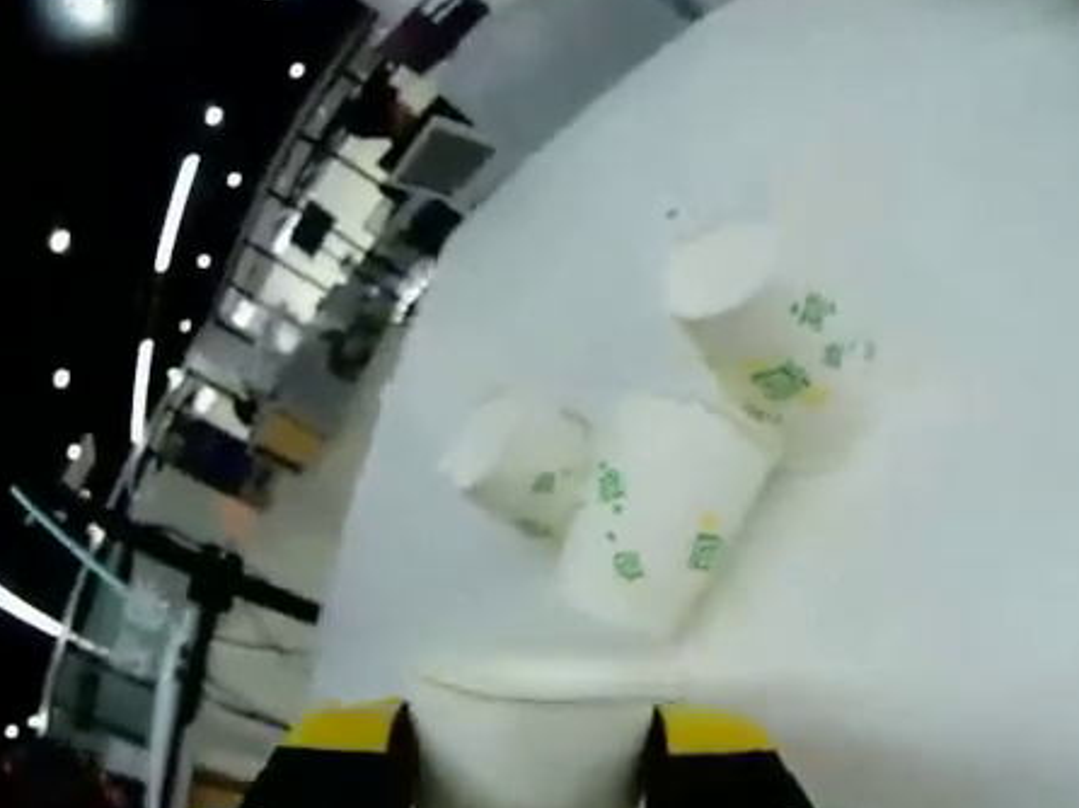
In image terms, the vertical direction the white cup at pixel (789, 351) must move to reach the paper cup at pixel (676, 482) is down.
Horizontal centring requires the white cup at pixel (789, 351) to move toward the left.
